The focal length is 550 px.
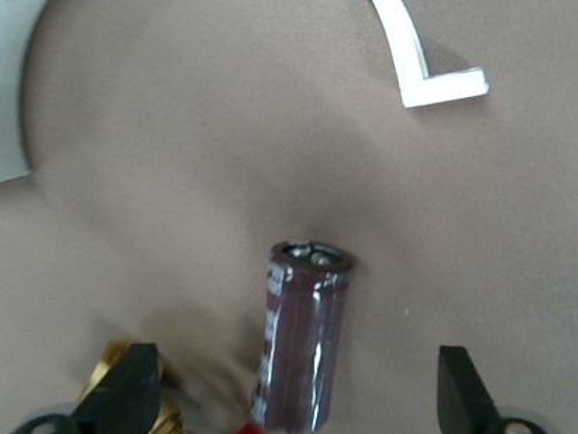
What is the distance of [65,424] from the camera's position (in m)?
0.118

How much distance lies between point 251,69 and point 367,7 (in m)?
0.047

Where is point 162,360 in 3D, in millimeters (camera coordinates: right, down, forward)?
(-50, 57, 230)

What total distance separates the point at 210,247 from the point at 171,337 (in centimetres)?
4.2

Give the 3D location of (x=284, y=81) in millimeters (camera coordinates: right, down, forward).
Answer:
(-2, -49, 194)

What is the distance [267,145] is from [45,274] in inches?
4.23

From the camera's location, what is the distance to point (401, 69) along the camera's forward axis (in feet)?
0.534

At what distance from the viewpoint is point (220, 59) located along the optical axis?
197mm

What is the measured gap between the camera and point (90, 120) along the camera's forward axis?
212 millimetres

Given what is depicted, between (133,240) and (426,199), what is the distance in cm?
11.4

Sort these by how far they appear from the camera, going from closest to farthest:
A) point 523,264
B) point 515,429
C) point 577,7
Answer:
point 515,429 < point 577,7 < point 523,264

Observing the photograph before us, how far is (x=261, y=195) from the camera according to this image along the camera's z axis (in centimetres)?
20.6

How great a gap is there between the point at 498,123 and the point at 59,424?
15.5 centimetres

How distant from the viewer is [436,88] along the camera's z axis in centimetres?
16.2

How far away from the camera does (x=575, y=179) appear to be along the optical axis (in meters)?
0.182

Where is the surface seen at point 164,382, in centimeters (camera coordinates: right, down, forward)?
(-5.0, 6.7, 23.2)

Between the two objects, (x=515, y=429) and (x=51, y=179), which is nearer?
(x=515, y=429)

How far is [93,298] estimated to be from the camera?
230 mm

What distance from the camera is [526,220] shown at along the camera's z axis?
0.189 meters

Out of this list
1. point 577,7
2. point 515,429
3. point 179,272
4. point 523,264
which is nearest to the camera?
point 515,429

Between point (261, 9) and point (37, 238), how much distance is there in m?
0.129

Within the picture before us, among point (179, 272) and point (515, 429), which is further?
point (179, 272)

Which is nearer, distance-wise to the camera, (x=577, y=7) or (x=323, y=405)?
(x=577, y=7)
